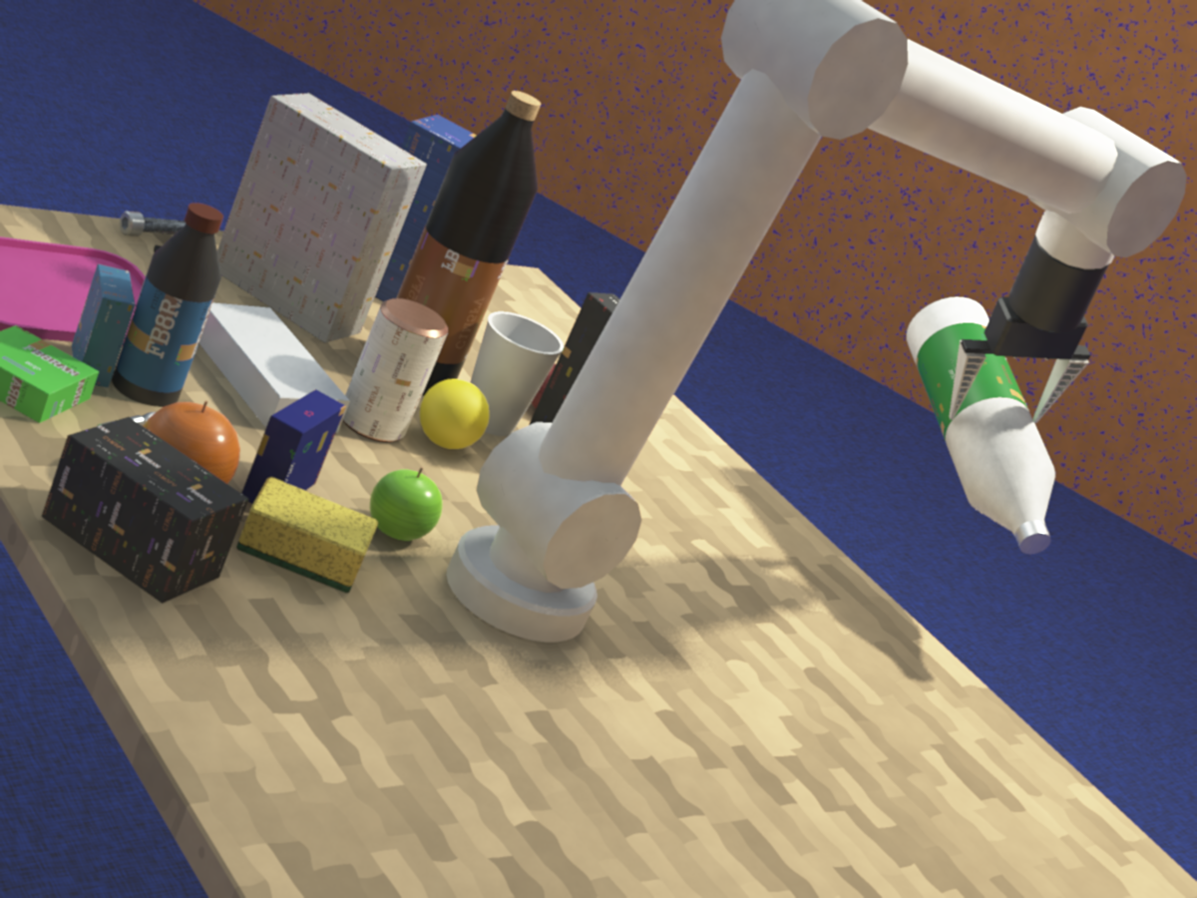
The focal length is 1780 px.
What's the distance between the box at (144, 508) and the ball at (454, 414)?
(A) 4.3 feet
(B) 1.4 feet
(C) 2.5 feet
B
Point (1025, 430) and the can at (393, 369): distance?
(A) 2.0 feet
(B) 13.9 feet
(C) 3.9 feet
(D) 7.3 feet
A
depth of the box at (144, 508)
(A) 2.5 feet
(B) 1.5 feet
(C) 4.2 feet
C
What distance separates the ball at (454, 414) from the camera?
(A) 5.5 feet
(B) 9.9 feet
A
Please give distance of point (591, 563) from point (328, 238).
(A) 0.8 feet
(B) 3.3 feet
(C) 1.7 feet
(D) 0.4 feet
C
In this picture, how far from the camera is the can at (393, 369)?
(A) 5.3 feet
(B) 10.1 feet
A
From where this photo was taken, how far away is point (957, 173)?
(A) 15.1 feet
(B) 7.1 feet
A
What's the camera's distance to point (1025, 430)?
(A) 3.8 feet
(B) 5.7 feet
B
